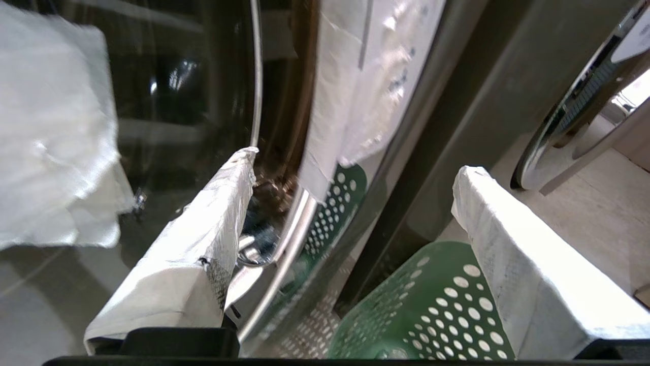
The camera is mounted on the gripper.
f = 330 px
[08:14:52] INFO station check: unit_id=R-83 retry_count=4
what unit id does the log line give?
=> the unit id in the log is R-83.
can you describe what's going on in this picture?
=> two gripper fingers wrapped in white material reach in from the bottom, in front of what looks like a machine with a big round glass door. a green basket full of holes sits below, and another round door stands open on the right. there's also some white, crinkly material over on the left.
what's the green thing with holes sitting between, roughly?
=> it's down between the two white-wrapped gripper fingers, next to the shiny front of a machine.
Along the viewing direction, how far away is the basket at (432, 305)? In inches, please.
=> ~19 inches.
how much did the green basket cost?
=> i can't tell what it cost just from a photo.
